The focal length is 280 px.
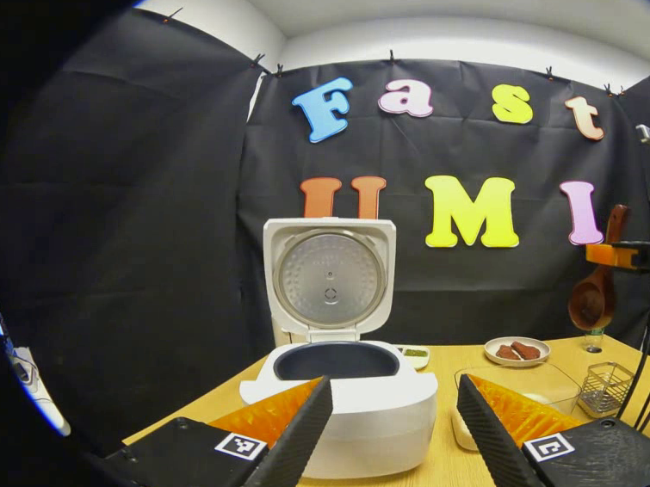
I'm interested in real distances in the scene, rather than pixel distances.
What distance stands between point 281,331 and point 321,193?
0.552 metres

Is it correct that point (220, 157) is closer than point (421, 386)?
No

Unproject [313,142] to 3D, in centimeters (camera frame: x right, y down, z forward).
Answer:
(-6.4, -43.2, 98.7)

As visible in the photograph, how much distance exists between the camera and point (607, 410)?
17.7cm

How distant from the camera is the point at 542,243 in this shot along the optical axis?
0.716m

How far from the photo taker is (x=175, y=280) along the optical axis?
77.6cm

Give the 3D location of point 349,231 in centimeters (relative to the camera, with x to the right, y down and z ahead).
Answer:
(4.0, -2.1, 44.7)

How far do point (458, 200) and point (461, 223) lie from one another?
3.49 inches

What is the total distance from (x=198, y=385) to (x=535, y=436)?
0.990 meters

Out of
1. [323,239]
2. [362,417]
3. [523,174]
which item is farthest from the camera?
[523,174]

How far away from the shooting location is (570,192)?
2.225 ft

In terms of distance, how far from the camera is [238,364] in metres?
0.891

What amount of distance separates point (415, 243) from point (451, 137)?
46.5cm

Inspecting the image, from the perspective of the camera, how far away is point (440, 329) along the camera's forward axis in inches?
31.55

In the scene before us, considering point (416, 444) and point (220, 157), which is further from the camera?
point (220, 157)

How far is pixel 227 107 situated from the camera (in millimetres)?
923

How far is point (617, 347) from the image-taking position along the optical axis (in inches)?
14.97

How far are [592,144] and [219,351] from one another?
170.1 cm

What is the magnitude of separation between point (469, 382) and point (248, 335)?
972 millimetres

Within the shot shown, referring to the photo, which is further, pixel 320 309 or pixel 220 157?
pixel 220 157

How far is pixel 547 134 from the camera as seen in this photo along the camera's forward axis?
0.713 m

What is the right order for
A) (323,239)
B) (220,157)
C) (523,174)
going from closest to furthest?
(323,239), (523,174), (220,157)

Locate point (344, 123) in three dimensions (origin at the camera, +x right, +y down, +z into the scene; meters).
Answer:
(0.045, -0.516, 0.958)
